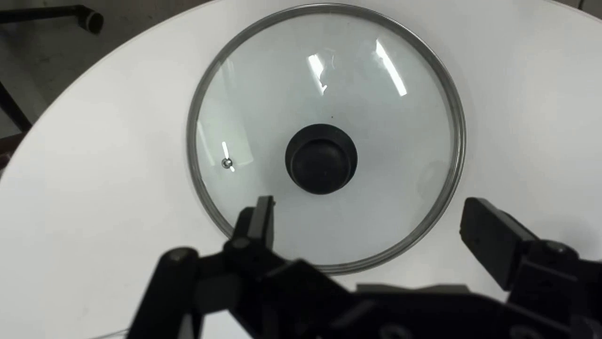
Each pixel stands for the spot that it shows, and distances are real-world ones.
Input: Judging from the image, how far is pixel (469,101) from pixel (570,251)? Reply in plain English.
Output: Roughly 20.9 cm in a straight line.
Input: How far does the camera sit from pixel (570,251)? Reply in plain English.
Output: Looks like 11.6 cm.
Input: So how far away from us is pixel (81,82) in this picture? Reply in plain English.
Output: Somewhere near 32.9 cm.
Input: How far into the scene is pixel (362,182), counting from the camera? Reply in plain English.
Output: Maybe 32.5 cm.
Input: Find the distance between pixel (305,85) and the camera. Reply in plain English.
Output: Around 30.8 cm.
Input: What's the z-distance of pixel (469,101) from the camera? Reply in plain English.
Output: Approximately 29.8 cm.
